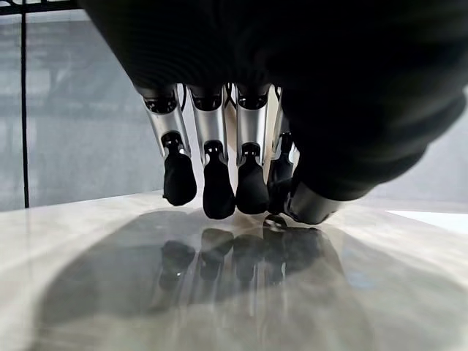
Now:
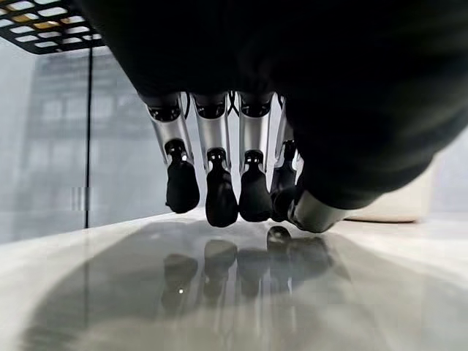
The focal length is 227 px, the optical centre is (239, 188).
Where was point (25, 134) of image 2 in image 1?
out of view
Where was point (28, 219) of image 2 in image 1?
out of view
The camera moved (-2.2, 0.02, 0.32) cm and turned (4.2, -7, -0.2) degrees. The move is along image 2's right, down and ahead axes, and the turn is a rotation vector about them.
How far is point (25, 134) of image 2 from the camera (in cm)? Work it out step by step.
Same point in image 1: out of view, so can't triangulate
Estimated depth ~ 32.8 cm
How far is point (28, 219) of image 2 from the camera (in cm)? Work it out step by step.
Same point in image 1: out of view, so can't triangulate
Estimated depth ~ 31.6 cm
